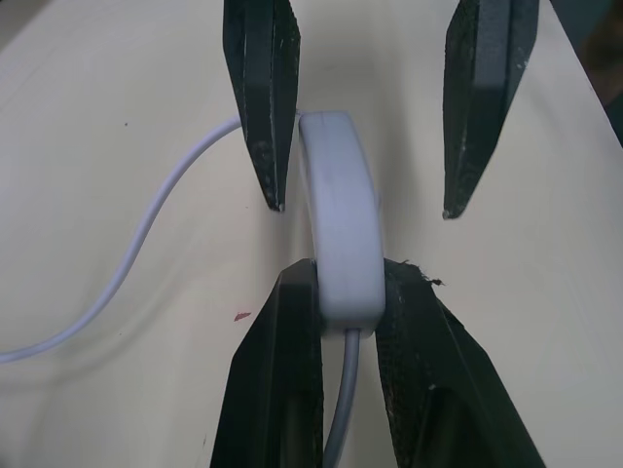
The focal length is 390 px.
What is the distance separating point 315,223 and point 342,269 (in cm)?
1.3

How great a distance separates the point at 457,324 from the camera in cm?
6.9

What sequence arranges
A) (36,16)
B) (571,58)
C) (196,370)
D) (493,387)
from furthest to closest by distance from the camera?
1. (36,16)
2. (571,58)
3. (196,370)
4. (493,387)

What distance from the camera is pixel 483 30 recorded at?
0.274ft

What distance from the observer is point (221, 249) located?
17.9cm

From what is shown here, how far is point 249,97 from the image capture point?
0.288 feet

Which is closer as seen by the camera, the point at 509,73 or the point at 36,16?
the point at 509,73

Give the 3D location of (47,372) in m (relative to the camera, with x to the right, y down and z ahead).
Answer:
(-0.110, 0.057, 0.158)

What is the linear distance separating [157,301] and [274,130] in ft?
0.373

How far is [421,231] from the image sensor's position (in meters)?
0.166

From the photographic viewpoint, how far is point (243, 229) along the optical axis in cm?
18.4

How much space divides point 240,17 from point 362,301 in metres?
0.070

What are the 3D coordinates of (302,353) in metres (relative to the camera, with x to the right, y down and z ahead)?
(-0.002, 0.020, 0.064)

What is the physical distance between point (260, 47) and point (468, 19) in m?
0.048

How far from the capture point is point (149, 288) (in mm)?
174

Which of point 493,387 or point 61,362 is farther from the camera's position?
point 61,362

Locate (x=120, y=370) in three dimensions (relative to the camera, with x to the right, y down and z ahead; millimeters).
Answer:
(-77, 55, 154)

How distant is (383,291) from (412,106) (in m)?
0.167

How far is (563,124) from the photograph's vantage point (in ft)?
0.626

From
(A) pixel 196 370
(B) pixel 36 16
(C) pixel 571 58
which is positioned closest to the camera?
(A) pixel 196 370

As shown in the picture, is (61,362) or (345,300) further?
(61,362)

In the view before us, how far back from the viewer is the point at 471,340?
2.64 inches

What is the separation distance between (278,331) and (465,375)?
0.032 m
